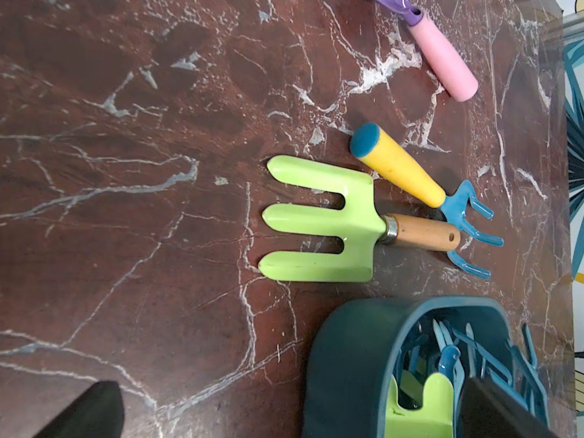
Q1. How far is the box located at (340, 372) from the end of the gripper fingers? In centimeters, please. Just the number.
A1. 10.2

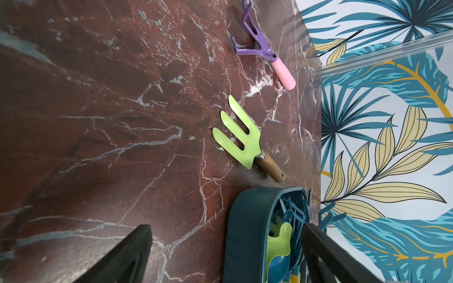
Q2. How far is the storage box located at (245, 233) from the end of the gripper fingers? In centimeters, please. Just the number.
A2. 10.4

